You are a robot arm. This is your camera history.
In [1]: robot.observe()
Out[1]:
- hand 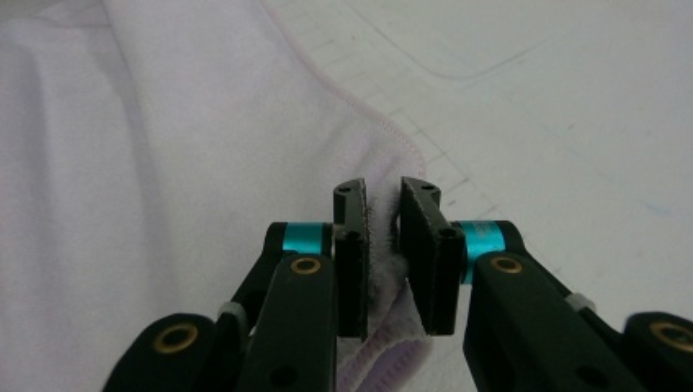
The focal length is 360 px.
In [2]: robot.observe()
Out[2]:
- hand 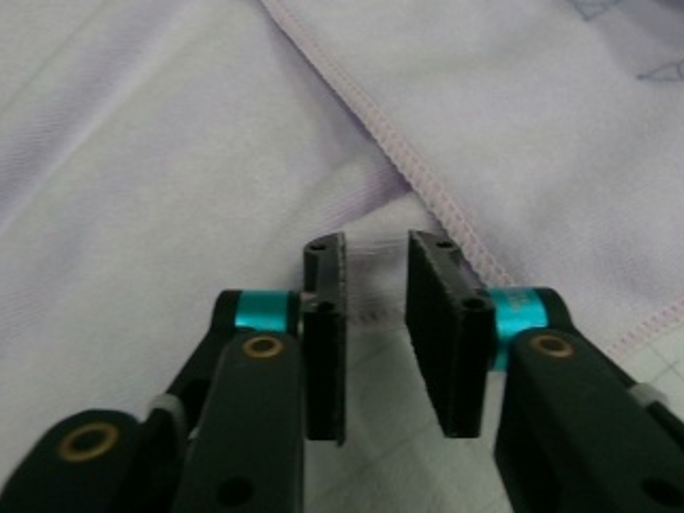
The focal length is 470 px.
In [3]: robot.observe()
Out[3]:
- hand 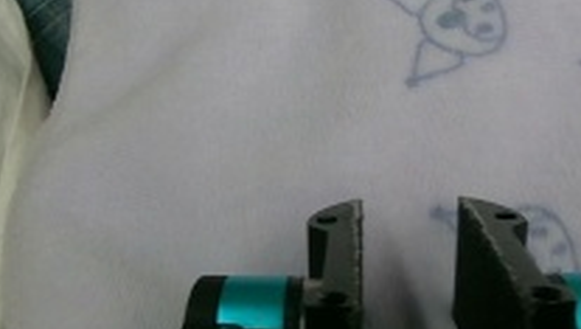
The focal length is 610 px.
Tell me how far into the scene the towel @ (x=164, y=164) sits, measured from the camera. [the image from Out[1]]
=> 19.3 cm or so.
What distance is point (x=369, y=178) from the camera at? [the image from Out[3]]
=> Approximately 16.3 cm.
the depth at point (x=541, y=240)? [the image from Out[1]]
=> About 16.3 cm from the camera.
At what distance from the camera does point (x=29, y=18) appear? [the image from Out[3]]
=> Close to 32.5 cm.
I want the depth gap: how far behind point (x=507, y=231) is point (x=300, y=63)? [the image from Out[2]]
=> Point (x=300, y=63) is 4.4 cm farther back.
